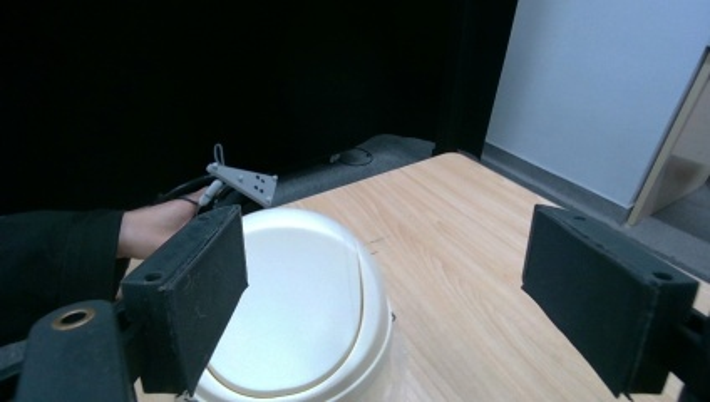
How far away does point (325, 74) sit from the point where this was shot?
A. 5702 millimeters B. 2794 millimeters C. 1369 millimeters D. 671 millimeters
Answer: C. 1369 millimeters
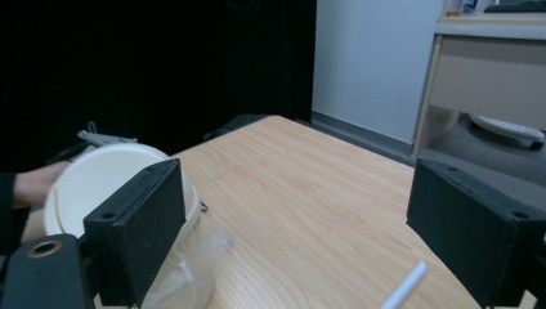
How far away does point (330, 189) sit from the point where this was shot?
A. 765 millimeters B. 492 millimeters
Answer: B. 492 millimeters
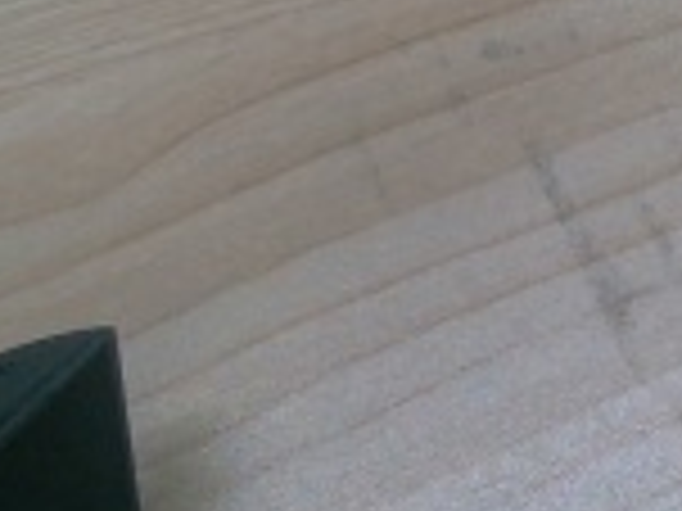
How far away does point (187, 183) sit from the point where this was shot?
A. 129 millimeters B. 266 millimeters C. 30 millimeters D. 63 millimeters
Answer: A. 129 millimeters
